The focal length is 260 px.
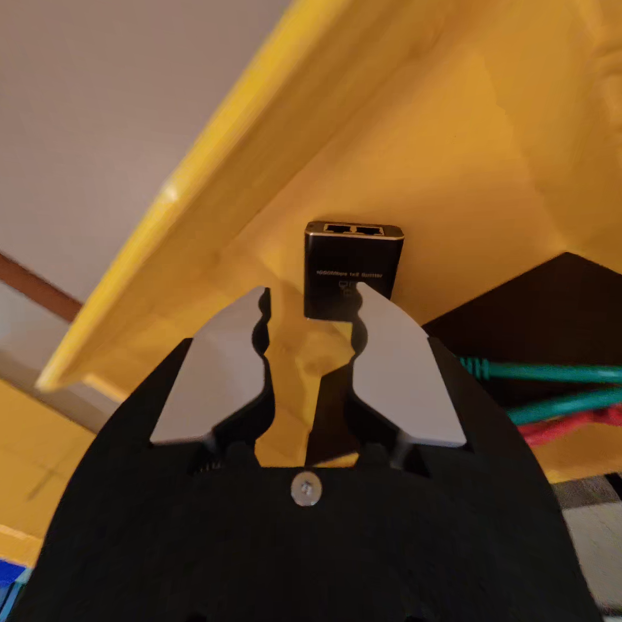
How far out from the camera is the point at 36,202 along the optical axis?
0.562 ft

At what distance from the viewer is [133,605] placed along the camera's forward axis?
0.04 meters

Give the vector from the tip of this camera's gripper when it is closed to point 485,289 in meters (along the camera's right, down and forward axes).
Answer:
(0.112, -0.004, 0.021)

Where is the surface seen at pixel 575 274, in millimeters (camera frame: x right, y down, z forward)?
(136, -19, 134)

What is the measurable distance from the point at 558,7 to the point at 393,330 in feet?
0.34

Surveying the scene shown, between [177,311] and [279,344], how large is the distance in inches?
3.19

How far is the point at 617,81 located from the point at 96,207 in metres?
0.24

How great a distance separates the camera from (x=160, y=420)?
6.7 cm

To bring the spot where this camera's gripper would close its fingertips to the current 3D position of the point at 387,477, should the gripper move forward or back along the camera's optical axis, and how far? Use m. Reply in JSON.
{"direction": "back", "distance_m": 0.093}

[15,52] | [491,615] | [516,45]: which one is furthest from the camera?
[15,52]

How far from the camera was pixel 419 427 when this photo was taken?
0.07 m

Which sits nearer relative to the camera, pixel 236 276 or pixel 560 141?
pixel 560 141

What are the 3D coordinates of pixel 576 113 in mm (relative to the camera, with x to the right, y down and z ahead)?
(90, -67, 89)

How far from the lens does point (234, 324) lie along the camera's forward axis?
0.329ft

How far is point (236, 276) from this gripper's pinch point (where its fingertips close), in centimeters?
6.5

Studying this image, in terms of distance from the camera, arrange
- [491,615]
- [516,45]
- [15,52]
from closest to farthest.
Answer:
1. [491,615]
2. [516,45]
3. [15,52]

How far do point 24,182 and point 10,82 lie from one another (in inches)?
2.11

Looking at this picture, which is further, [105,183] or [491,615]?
[105,183]

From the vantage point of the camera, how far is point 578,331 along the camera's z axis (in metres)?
0.12

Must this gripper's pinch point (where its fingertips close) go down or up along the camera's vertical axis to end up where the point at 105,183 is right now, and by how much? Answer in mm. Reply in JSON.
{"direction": "up", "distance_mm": 68}

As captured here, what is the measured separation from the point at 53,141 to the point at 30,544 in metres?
0.54

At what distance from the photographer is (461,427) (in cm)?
6.4

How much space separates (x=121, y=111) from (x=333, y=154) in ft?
0.37

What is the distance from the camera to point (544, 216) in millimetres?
141

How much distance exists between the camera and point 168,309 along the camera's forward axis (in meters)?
0.15

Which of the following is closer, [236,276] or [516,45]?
[516,45]

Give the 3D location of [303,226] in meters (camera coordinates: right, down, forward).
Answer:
(-0.005, -0.051, 0.157)
